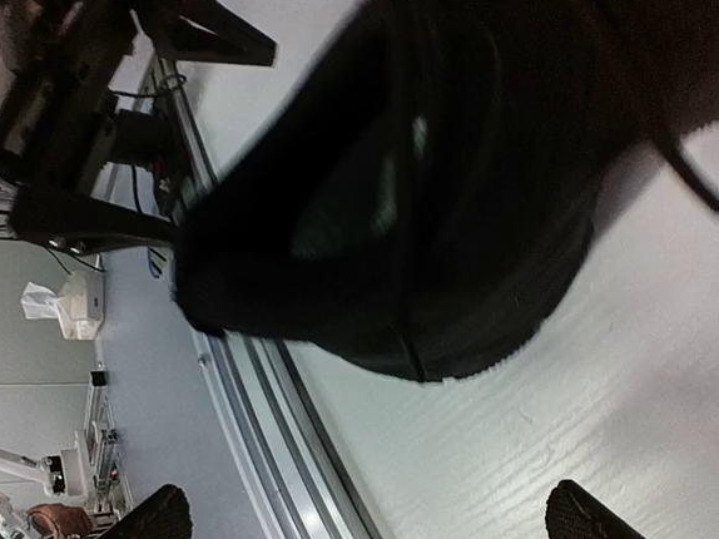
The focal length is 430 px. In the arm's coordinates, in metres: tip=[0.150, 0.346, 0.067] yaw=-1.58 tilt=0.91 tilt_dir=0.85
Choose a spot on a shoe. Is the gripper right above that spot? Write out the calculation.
Shoe: at (401, 228)
Going straight down, the gripper lands at: (526, 436)
Gap right in the image ≈ 0.010 m, after correcting for the viewing angle (in raw pixels, the point is left of the landing spot)
Gap up in the image ≈ 0.064 m
Image right, in the arm's axes = (cos(yaw), sin(yaw)) = (cos(-1.58), sin(-1.58)) = (-0.009, -1.000)
Image up, in the arm's axes = (-sin(yaw), cos(yaw)) = (1.000, -0.009)
Move = gap right · image right + gap up · image up = 0.010 · (-0.009, -1.000) + 0.064 · (1.000, -0.009) = (0.064, -0.011) m
New position = tip + move = (0.150, 0.346) + (0.064, -0.011) = (0.214, 0.335) m
Distance to move = √(0.064² + (-0.011)²) = 0.065 m
Lined up (within 0.02 m)? 0.065 ≥ 0.02, so no
